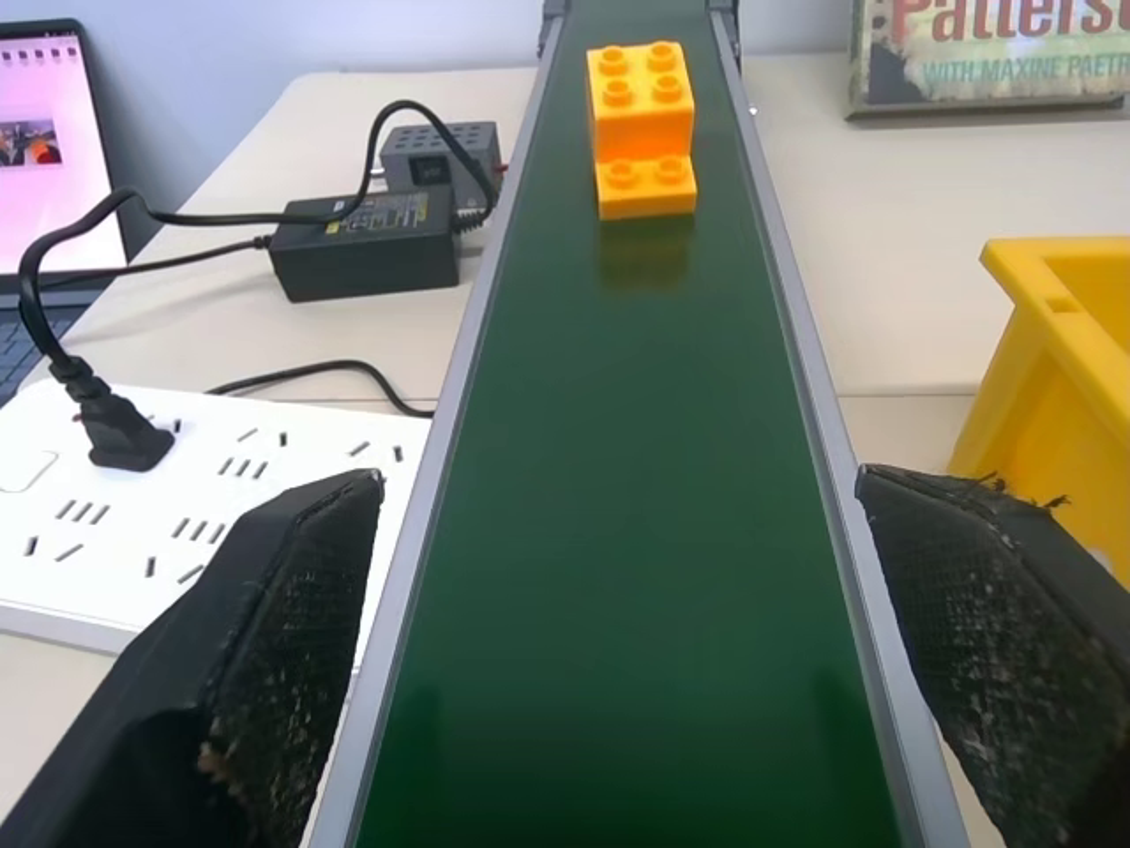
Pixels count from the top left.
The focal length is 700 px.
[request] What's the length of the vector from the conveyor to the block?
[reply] 15 cm.
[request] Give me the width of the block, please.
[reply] 3 cm.
